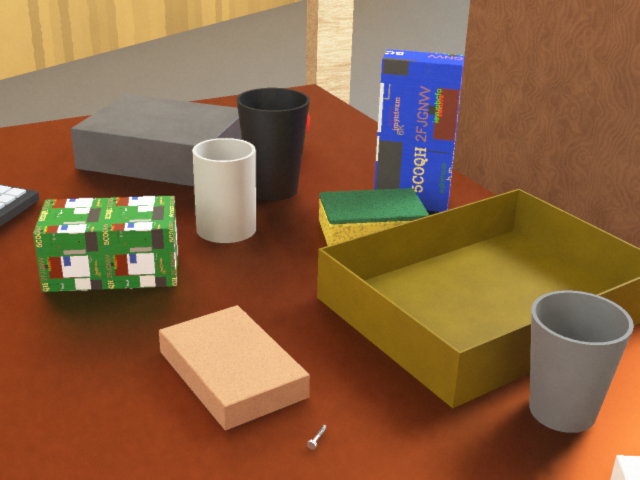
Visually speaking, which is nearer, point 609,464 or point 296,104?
point 609,464

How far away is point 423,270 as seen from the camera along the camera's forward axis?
33.65 inches

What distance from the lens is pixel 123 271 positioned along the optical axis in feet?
2.644

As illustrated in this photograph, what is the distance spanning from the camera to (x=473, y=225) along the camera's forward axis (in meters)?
0.894

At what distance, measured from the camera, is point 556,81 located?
4.371 ft

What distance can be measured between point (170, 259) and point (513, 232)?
37.7cm

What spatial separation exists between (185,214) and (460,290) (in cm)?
32.8

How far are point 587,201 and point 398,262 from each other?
0.587 m

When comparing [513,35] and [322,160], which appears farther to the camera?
[513,35]

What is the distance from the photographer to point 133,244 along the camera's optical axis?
0.794 meters

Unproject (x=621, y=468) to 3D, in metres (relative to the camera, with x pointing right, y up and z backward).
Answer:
(0.190, -0.144, -0.536)

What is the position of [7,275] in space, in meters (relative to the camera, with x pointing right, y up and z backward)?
(-0.306, -0.035, -0.832)

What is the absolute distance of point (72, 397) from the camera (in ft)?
2.199

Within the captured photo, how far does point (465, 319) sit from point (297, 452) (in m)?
0.232

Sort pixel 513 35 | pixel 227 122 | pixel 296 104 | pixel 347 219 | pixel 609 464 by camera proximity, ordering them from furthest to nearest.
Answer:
pixel 513 35, pixel 227 122, pixel 296 104, pixel 347 219, pixel 609 464

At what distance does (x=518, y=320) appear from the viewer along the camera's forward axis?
2.554ft

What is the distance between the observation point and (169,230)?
79.2 cm
